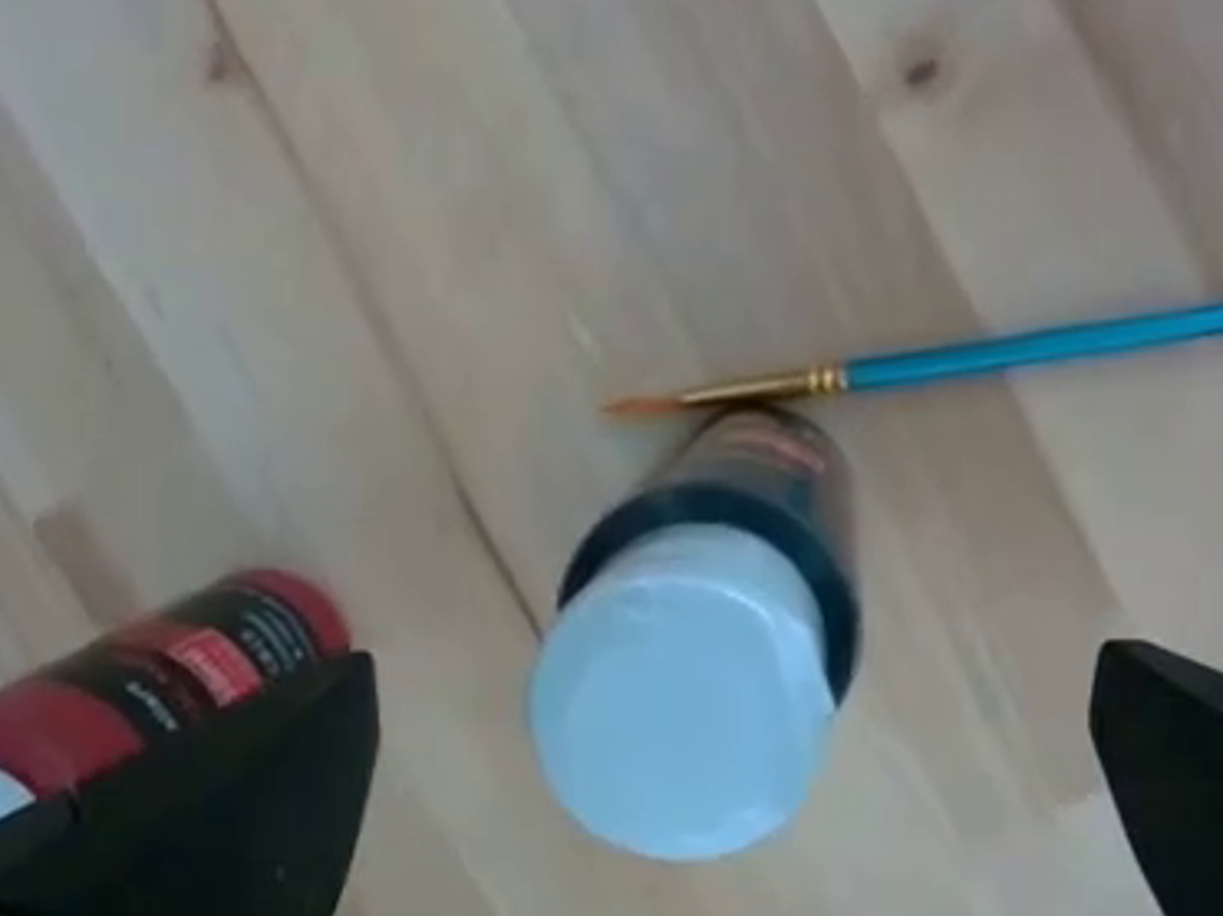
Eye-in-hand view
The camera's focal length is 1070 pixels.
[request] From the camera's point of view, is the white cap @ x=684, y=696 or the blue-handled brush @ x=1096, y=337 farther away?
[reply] The blue-handled brush, by depth.
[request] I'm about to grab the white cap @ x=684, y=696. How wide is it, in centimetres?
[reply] My estimate is 2.6 cm.
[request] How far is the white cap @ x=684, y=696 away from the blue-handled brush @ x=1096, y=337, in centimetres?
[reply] Best guess: 11.5 cm.
